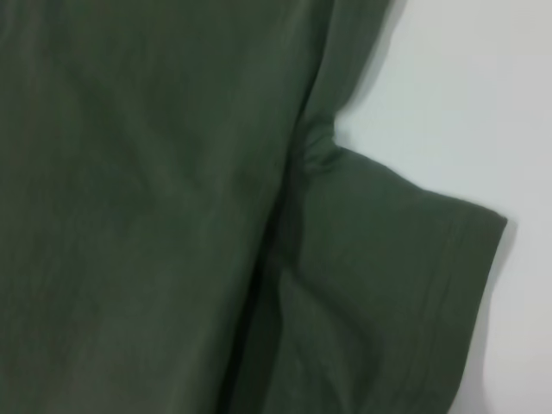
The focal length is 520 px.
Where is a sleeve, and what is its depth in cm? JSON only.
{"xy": [374, 265], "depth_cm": 22.7}
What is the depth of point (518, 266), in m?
0.22
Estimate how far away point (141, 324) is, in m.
0.23
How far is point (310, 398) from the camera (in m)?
0.21
